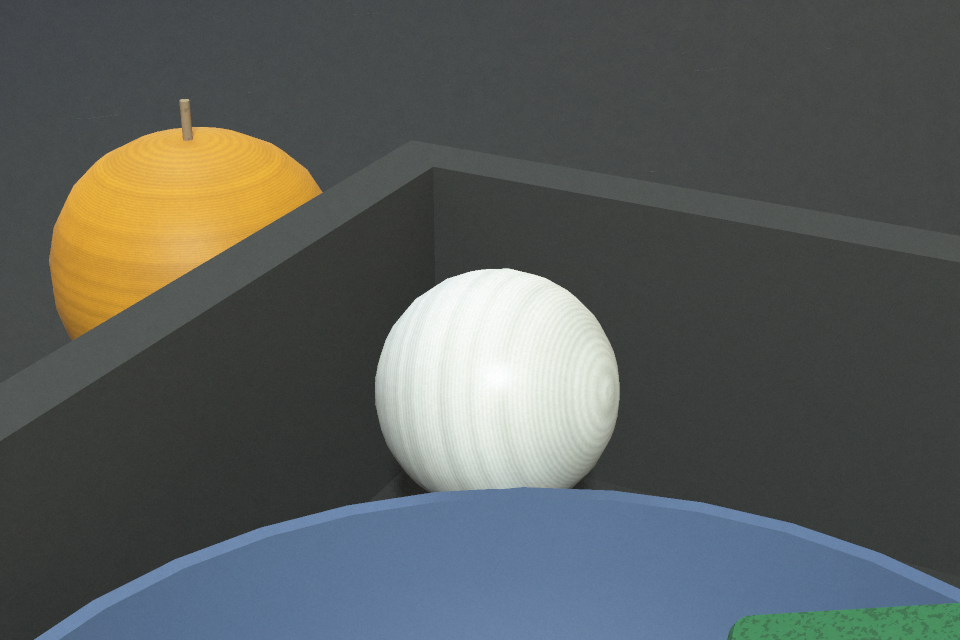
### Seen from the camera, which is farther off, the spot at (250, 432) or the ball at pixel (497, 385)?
the spot at (250, 432)

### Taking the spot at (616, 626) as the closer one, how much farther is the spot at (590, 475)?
112 millimeters

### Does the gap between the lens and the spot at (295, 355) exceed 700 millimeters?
no

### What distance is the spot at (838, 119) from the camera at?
612 millimeters

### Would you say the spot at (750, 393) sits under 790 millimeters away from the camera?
yes

